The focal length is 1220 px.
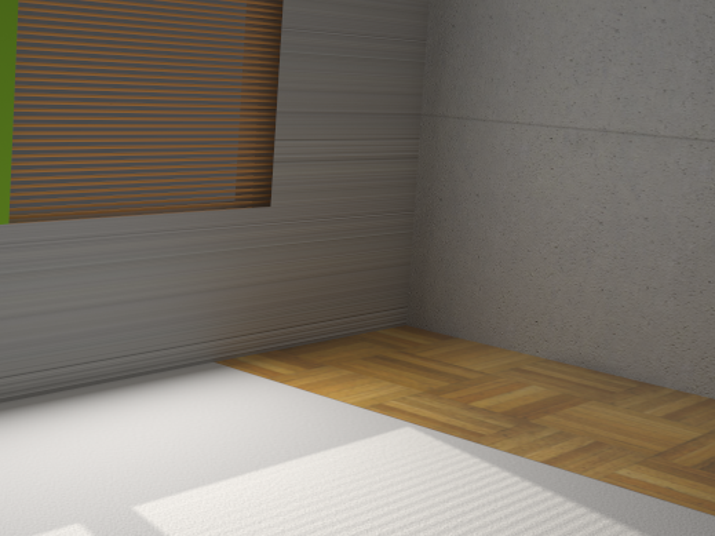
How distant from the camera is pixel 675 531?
12.4 ft

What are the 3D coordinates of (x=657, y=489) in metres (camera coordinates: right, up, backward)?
(0.97, -0.71, -4.13)

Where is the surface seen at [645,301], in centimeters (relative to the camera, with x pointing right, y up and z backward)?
(126, -14, -552)

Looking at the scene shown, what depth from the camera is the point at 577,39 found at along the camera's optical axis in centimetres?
560

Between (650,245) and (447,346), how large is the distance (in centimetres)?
109

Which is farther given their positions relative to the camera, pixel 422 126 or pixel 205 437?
pixel 422 126

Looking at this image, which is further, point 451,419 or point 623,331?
point 623,331

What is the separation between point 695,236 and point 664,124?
0.50m

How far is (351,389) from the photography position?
5046 millimetres

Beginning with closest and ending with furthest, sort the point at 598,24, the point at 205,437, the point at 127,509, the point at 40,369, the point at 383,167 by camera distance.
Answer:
the point at 127,509 → the point at 205,437 → the point at 40,369 → the point at 598,24 → the point at 383,167

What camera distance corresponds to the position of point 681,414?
16.7 feet

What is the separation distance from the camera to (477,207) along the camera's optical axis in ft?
19.8

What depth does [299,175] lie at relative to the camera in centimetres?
554

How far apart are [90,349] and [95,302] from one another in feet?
0.61

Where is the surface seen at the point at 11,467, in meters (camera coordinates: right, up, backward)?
(-1.08, -0.62, -3.80)

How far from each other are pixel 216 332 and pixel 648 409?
5.94ft

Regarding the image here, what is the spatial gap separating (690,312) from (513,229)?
0.93 metres

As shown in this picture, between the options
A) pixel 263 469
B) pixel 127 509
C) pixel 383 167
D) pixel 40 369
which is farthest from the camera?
pixel 383 167

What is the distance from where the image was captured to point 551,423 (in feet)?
15.7

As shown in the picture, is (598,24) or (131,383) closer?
(131,383)

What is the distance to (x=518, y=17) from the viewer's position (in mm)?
5786

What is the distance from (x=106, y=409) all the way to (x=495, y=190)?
2344 millimetres

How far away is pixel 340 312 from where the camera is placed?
593cm
